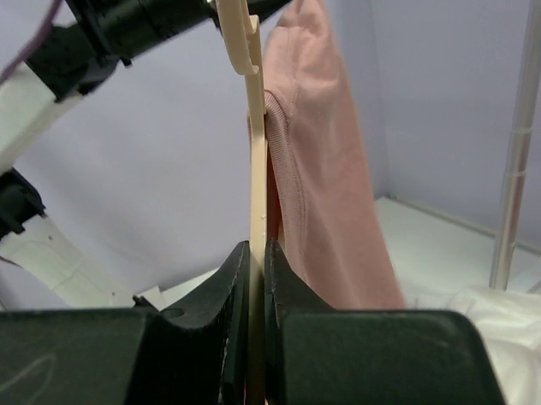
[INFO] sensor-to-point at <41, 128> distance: 39.6 cm
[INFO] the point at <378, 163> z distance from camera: 101.9 cm
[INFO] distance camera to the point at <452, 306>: 53.1 cm
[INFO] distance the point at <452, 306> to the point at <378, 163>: 56.5 cm
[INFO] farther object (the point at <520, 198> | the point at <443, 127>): the point at <443, 127>
